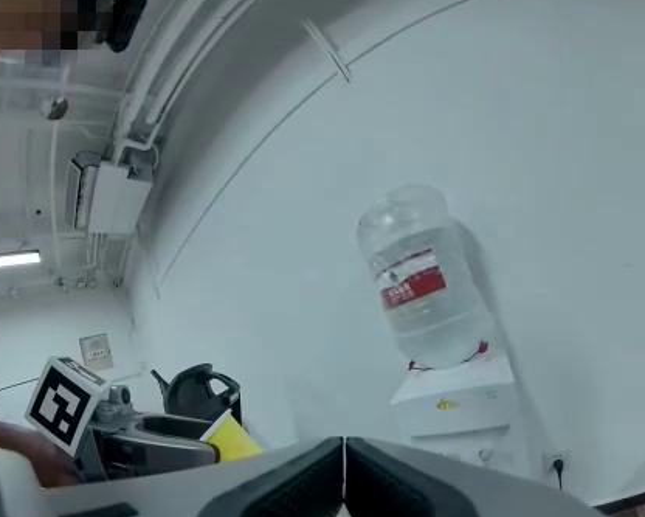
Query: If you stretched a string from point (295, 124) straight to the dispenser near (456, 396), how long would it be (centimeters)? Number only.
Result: 123.2
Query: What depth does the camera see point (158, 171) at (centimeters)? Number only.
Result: 201.8
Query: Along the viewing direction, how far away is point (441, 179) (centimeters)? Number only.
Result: 70.4
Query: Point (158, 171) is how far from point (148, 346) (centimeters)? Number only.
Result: 207.0
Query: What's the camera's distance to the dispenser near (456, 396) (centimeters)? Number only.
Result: 37.8
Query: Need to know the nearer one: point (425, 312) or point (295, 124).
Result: point (425, 312)
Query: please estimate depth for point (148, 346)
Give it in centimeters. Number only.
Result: 252.9
